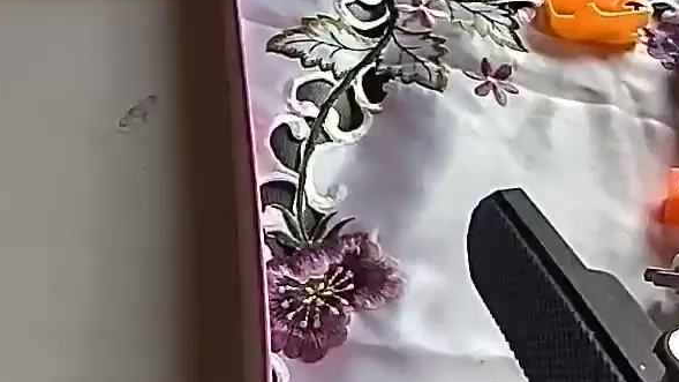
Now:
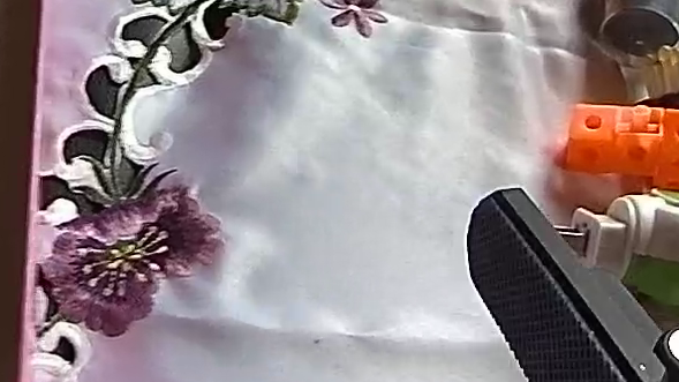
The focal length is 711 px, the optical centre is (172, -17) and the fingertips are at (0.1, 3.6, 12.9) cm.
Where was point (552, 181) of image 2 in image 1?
[651, 231]
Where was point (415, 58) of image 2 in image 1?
[542, 125]
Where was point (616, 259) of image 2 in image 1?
out of view
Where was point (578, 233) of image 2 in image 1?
out of view
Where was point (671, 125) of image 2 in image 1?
out of view
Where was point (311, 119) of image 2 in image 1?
[463, 176]
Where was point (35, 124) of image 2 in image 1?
[238, 175]
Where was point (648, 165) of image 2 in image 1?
out of view
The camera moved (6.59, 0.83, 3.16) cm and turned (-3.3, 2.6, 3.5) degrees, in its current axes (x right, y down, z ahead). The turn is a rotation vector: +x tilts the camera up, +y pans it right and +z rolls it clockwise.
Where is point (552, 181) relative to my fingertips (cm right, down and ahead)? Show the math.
In image 1: (651, 231)
Lens distortion: too large to triangulate
Depth by eye ≈ 23.9 cm
Right of the camera ≈ 14.7 cm
Down from the camera ≈ 7.6 cm
From the fingertips = (right, down, depth) - fingertips = (14.7, 7.6, 23.9) - (0.1, 3.6, 12.9) = (14.6, 4.0, 11.0) cm
Between the fingers? no
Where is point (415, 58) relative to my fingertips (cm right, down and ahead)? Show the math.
In image 1: (542, 125)
Lens distortion: too large to triangulate
Depth by eye ≈ 28.3 cm
Right of the camera ≈ 10.1 cm
Down from the camera ≈ 3.1 cm
From the fingertips = (right, down, depth) - fingertips = (10.1, 3.1, 28.3) - (0.1, 3.6, 12.9) = (10.0, -0.5, 15.4) cm
Between the fingers? no
